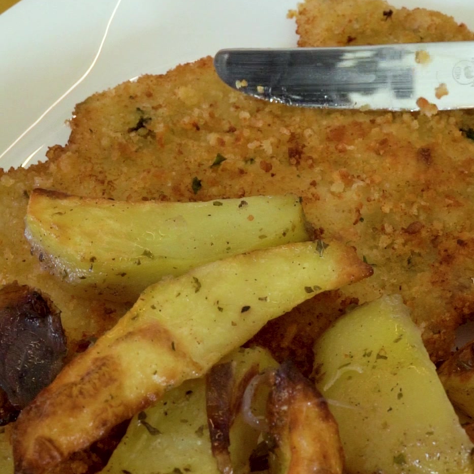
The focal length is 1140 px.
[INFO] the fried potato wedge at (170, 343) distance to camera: 286 mm
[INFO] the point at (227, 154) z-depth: 381 mm
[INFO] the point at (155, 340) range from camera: 285 mm
